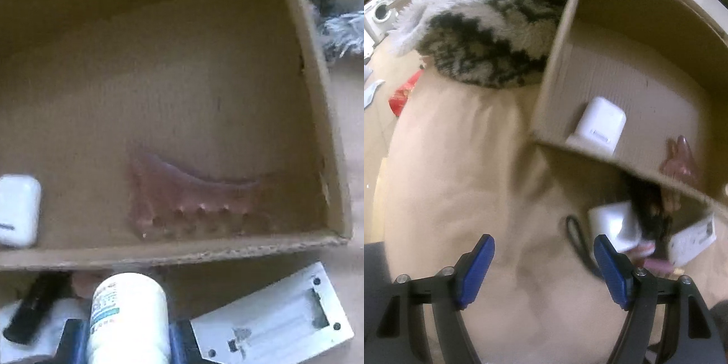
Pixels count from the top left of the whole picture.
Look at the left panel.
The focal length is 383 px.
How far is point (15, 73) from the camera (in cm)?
30.6
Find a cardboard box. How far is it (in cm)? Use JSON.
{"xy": [318, 67], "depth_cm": 11.5}
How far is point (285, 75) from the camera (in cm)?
21.0
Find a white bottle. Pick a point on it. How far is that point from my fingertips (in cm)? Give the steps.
Where the fingertips would meet: pixel (132, 340), depth ~ 12.9 cm
White bottle: pixel (130, 346), depth ~ 10.3 cm
Forward = object depth - fingertip depth = 10.3 - 12.9 = -2.6 cm
Right of the fingertips ~ -0.1 cm
Down from the fingertips ~ -0.6 cm
Straight-line distance = sqrt(forward**2 + right**2 + down**2) = sqrt((-2.6)**2 + (-0.1)**2 + (-0.6)**2) = 2.7 cm
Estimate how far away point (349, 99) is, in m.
0.210
